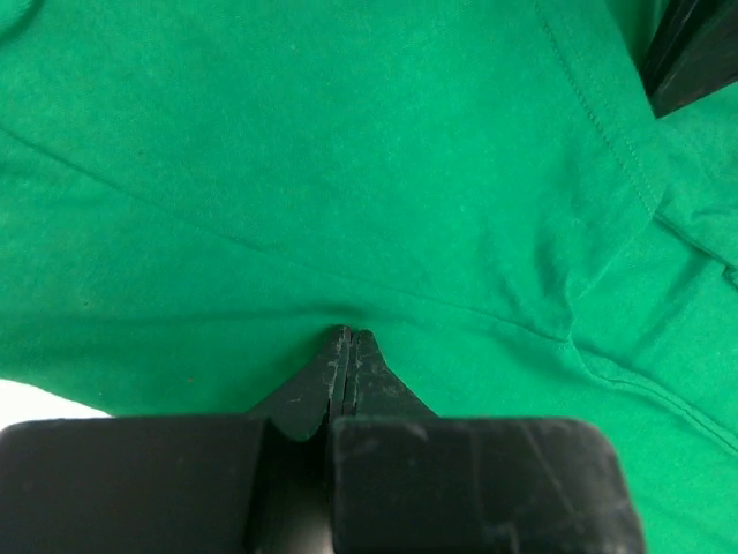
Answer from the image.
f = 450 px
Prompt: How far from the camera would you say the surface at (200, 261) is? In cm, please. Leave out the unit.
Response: 13.0

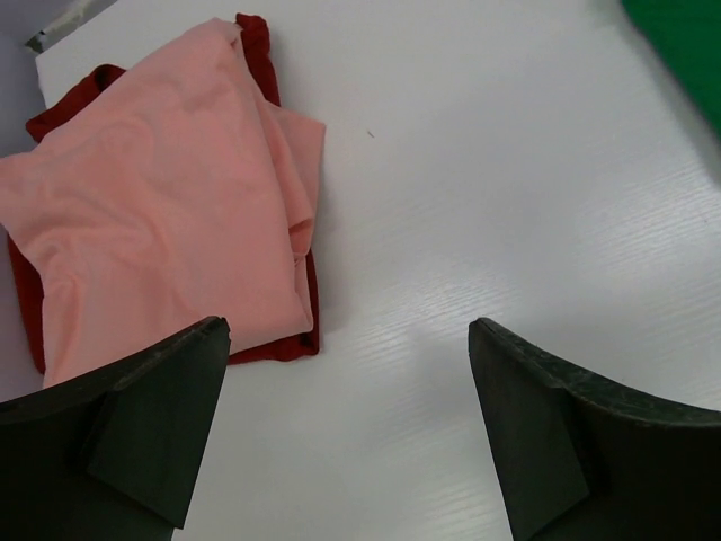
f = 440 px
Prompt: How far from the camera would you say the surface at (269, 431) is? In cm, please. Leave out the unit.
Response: 31.5

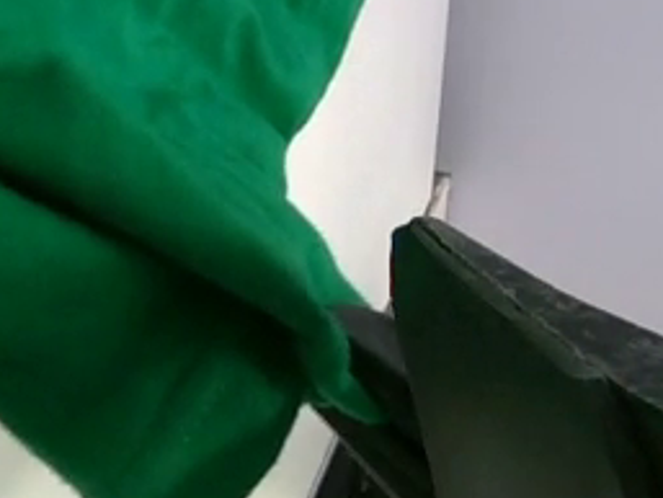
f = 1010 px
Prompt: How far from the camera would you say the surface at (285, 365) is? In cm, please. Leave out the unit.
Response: 15.4

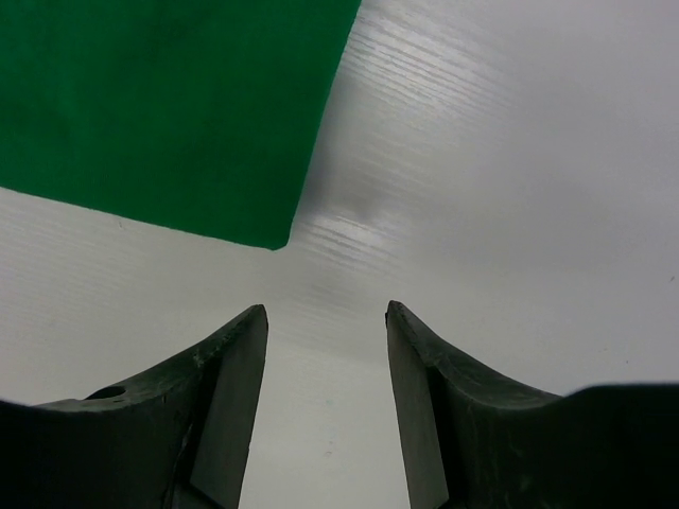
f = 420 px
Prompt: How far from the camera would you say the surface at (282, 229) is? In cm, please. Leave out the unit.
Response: 16.5

